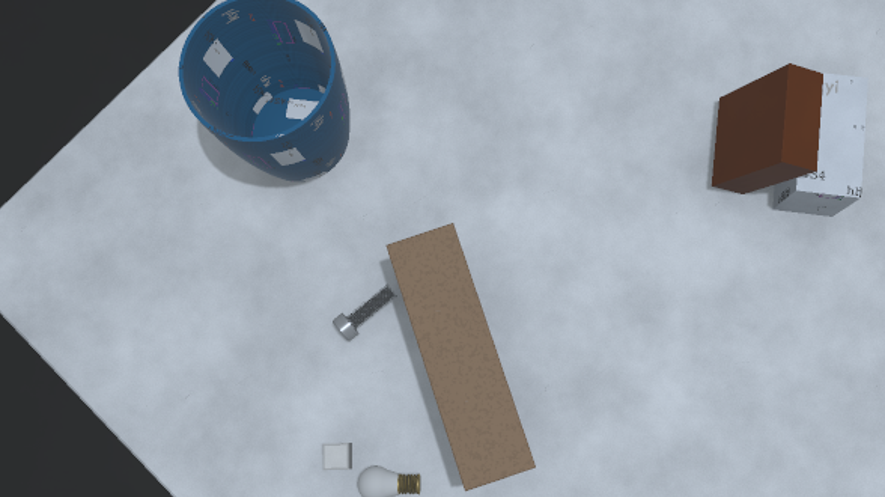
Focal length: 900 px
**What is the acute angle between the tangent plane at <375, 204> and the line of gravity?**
about 90 deg

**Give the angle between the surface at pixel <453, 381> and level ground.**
about 0 deg

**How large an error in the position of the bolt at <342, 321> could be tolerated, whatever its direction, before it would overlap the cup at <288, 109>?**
about 9.1 cm

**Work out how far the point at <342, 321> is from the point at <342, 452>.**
about 8.6 cm

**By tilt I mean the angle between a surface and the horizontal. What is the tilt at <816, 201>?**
about 90 deg

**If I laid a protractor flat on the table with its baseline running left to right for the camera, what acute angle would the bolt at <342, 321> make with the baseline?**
about 39 deg

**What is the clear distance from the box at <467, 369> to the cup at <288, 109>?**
about 7.6 cm

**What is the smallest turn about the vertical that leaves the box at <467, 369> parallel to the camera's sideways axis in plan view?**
about 72 deg

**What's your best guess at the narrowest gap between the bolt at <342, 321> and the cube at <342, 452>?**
about 6.8 cm

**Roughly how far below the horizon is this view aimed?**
about 78 deg

